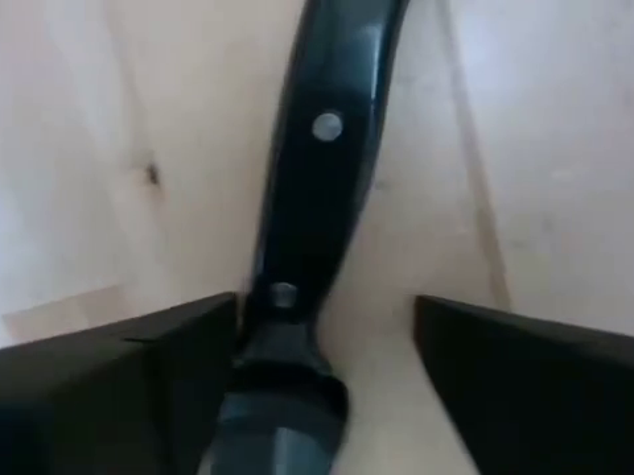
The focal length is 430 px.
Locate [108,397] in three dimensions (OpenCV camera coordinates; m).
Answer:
(-0.024, 0.018, 0.047)

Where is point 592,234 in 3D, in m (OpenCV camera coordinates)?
(0.056, -0.001, 0.091)

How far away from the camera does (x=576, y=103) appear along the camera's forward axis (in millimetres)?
87

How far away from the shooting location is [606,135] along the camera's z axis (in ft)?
0.289

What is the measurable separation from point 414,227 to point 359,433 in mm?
53

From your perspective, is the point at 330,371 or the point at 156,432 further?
the point at 330,371

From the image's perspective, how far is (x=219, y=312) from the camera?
0.083 m

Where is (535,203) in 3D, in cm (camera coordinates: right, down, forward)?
(4.5, -0.7, 9.2)

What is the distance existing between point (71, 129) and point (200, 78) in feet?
0.103

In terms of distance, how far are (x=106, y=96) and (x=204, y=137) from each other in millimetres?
23

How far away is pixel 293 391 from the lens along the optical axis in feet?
0.315

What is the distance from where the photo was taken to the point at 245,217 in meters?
0.094

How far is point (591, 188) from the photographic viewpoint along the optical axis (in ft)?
0.291

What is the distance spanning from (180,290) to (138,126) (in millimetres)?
38

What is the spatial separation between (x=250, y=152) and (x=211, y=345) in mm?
40

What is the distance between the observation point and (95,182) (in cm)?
9.3

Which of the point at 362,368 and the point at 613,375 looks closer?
the point at 613,375

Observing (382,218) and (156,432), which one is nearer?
(156,432)

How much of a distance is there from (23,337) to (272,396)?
0.213ft

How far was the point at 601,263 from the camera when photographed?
0.093 meters

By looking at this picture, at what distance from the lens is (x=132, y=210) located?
9.5cm
